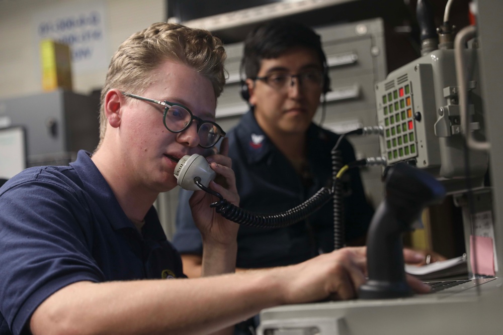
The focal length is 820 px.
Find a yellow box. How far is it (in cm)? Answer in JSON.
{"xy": [55, 65], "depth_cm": 260.7}
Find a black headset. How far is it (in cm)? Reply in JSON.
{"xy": [245, 86], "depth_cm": 200.6}
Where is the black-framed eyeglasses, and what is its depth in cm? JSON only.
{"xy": [184, 121], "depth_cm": 139.0}
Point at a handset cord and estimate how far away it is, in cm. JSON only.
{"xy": [290, 213], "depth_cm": 159.8}
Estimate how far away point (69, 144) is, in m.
2.54
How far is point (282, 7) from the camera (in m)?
2.24
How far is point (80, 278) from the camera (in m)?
1.16
